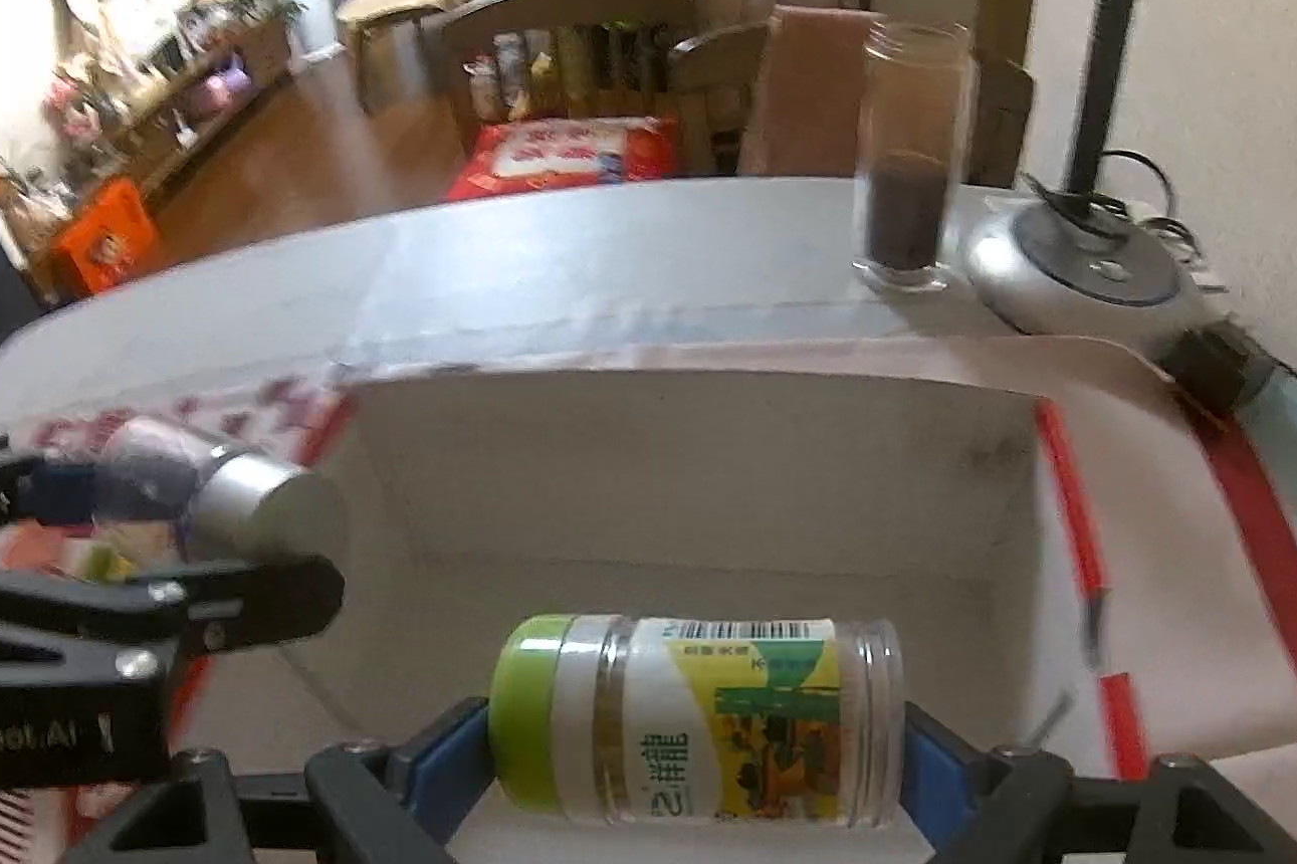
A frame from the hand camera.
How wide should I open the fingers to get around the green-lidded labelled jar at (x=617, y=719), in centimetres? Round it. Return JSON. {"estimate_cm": 3}
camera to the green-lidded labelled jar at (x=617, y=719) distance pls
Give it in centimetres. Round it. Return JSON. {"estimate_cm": 12}
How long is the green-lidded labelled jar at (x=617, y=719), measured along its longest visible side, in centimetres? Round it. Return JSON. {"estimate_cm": 7}
